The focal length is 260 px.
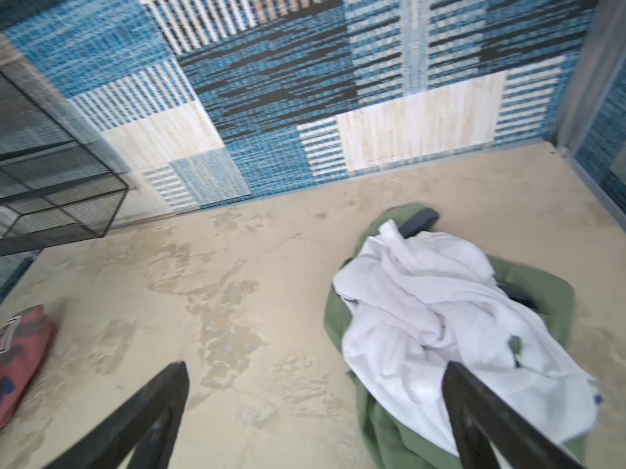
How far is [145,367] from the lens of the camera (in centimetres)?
38.7

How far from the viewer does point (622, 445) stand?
215 mm

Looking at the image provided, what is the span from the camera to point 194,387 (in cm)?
34.8

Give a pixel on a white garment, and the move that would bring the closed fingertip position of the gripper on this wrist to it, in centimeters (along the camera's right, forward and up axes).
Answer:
(430, 309), offset (10.8, 14.5, -1.4)

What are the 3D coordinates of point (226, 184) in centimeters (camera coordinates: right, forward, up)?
(-18.2, 55.8, 9.9)

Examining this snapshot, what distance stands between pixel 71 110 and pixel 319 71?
0.430 m

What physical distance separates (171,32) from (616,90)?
0.605 m

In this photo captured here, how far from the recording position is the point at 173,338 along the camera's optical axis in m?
0.403

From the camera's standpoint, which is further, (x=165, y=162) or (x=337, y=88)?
(x=165, y=162)

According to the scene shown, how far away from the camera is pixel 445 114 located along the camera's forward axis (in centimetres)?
42.8

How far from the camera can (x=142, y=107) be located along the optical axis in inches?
17.49

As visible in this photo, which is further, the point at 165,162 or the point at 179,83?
the point at 165,162

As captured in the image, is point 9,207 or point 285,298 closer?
point 285,298

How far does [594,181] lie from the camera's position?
0.400 meters

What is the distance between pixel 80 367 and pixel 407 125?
25.49 inches

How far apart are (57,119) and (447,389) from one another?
0.663 metres

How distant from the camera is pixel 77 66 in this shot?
40.0cm

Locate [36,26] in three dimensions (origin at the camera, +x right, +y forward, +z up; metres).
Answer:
(-0.380, 0.361, 0.268)
